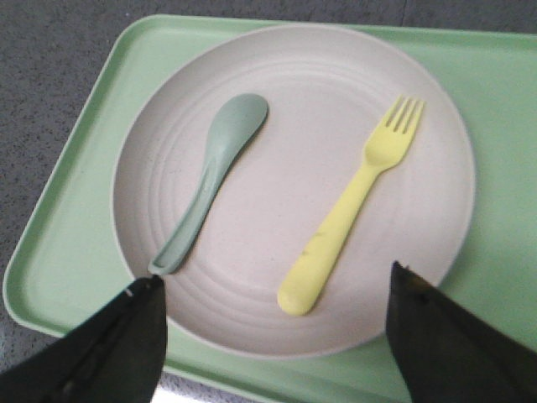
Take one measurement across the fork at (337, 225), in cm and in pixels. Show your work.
Physical size: about 16.2 cm
Edge pixels: (285, 312), (416, 98)
Apparent size = sqrt((416 - 285)^2 + (312 - 98)^2) = 251 px
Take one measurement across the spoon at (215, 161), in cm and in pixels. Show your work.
Physical size: about 14.6 cm
Edge pixels: (151, 273), (254, 94)
Apparent size = sqrt((254 - 151)^2 + (273 - 94)^2) = 207 px
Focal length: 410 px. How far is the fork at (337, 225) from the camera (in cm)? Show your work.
Depth = focal length * physical size / apparent size = 410 * 16.2 / 251 = 26.5 cm
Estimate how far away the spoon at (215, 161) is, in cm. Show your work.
Depth = focal length * physical size / apparent size = 410 * 14.6 / 207 = 28.9 cm
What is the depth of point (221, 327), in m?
0.239
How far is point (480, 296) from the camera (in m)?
0.232
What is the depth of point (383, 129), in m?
0.278
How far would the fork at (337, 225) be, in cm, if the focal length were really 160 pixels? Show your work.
Depth = focal length * physical size / apparent size = 160 * 16.2 / 251 = 10.3 cm
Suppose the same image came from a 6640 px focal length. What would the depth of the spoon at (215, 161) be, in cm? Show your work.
Depth = focal length * physical size / apparent size = 6640 * 14.6 / 207 = 468.3 cm
